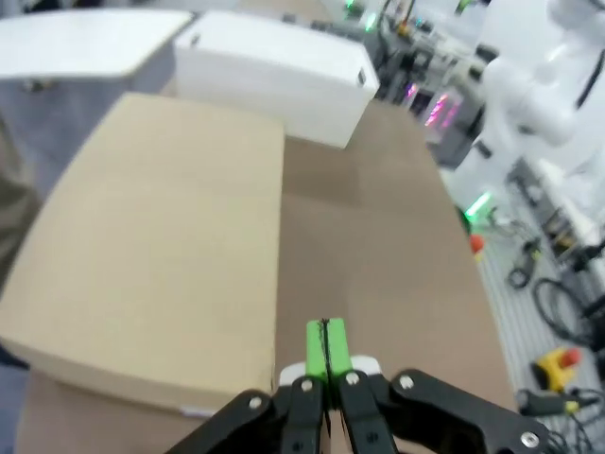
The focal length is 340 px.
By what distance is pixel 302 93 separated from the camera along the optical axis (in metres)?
0.552

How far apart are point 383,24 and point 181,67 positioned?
103.64 inches

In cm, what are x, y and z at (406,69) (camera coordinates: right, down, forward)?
(81.5, -146.9, 252.7)

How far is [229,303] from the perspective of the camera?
0.247m

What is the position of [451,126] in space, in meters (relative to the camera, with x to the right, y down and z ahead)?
(1.551, -1.289, 3.343)

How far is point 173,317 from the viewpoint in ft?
0.744

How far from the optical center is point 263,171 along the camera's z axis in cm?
35.3

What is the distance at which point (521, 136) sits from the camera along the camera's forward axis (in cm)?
69.4

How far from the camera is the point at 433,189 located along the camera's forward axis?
650 millimetres

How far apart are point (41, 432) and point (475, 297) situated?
0.595 metres

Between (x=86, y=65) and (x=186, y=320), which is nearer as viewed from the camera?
(x=186, y=320)

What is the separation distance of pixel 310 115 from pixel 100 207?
0.429 meters

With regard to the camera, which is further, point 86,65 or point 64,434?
point 86,65

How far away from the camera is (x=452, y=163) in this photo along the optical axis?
281.9 cm

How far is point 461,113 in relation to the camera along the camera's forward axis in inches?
140.16

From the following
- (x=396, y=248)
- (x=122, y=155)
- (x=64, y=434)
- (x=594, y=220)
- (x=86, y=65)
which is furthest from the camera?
(x=594, y=220)

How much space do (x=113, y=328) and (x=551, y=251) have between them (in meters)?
1.124

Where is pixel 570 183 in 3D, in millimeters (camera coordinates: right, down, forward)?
(1012, -239, 1033)

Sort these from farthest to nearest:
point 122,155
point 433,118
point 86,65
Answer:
1. point 433,118
2. point 86,65
3. point 122,155

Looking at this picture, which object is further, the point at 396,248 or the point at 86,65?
the point at 86,65

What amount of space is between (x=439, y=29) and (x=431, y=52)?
0.619 m

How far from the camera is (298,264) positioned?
17.30 inches

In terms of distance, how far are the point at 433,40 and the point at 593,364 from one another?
2778mm
